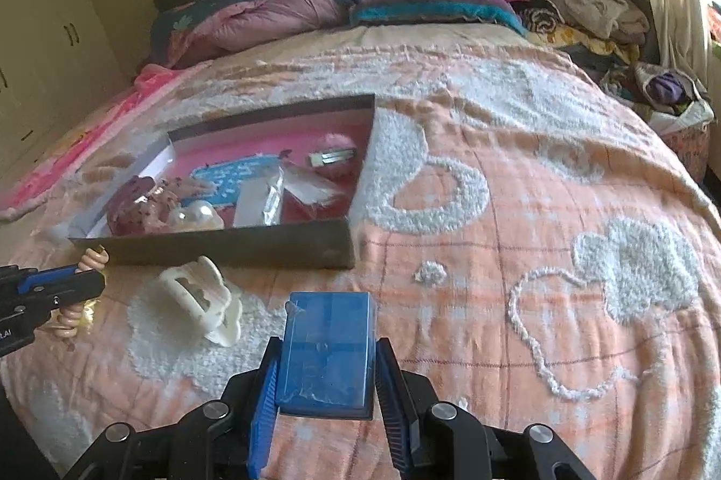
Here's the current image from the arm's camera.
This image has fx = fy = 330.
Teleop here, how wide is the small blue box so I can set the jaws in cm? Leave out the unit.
3.0
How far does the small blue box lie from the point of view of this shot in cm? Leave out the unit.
10.6
